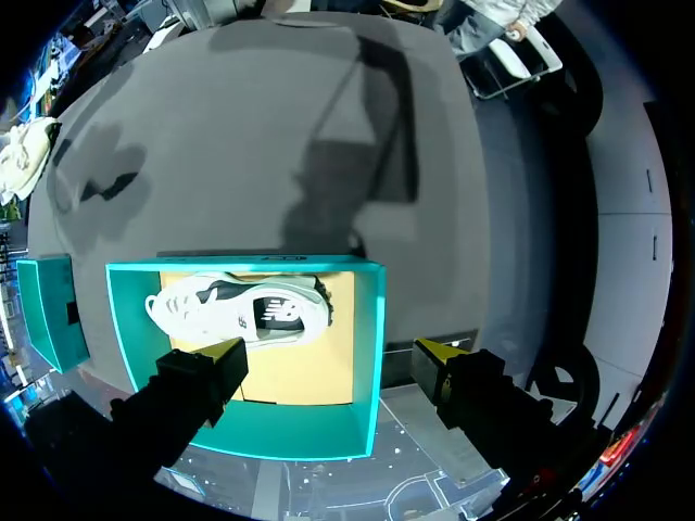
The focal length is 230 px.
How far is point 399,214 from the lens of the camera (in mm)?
374

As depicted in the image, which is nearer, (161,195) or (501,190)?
(161,195)

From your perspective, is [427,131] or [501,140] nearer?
[427,131]

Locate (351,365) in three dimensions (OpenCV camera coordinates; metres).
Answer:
(0.023, 0.190, 0.378)

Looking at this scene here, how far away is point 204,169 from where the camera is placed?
0.334 meters

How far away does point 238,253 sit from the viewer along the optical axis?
0.351 metres

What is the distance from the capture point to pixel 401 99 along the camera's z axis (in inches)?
14.08

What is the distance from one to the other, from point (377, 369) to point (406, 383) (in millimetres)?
221

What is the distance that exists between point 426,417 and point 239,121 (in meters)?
0.573

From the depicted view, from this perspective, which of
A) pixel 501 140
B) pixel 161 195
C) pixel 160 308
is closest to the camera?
pixel 160 308

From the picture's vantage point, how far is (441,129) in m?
0.370

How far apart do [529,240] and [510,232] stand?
0.234m

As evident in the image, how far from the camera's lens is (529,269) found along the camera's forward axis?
1257 mm

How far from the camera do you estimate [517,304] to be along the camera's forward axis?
1.266 meters

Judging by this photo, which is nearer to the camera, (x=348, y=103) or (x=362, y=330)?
(x=362, y=330)

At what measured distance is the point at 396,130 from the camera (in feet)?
1.187

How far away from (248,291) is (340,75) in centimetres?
41.9

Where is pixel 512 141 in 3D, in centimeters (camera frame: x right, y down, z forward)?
(129.9, -87.6, 118.4)

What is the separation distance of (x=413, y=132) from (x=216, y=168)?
1.176 feet

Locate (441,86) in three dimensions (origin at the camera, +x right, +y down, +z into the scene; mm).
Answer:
(227, -381, 363)

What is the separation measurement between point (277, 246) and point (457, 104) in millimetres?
480

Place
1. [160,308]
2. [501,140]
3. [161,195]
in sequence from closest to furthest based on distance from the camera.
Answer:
[160,308] → [161,195] → [501,140]

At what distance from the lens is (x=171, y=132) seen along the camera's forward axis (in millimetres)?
317
